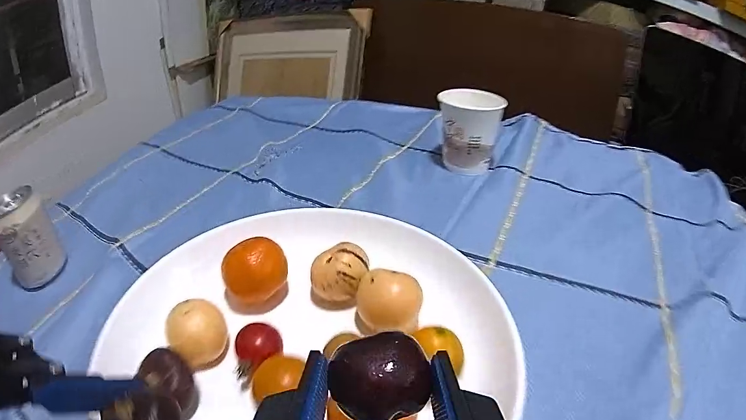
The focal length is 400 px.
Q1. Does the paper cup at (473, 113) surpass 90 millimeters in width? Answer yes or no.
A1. No

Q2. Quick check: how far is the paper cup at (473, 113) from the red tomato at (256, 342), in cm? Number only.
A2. 30.3

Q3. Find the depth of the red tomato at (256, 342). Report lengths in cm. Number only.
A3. 21.7

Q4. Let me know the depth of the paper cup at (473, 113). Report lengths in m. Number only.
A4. 0.379

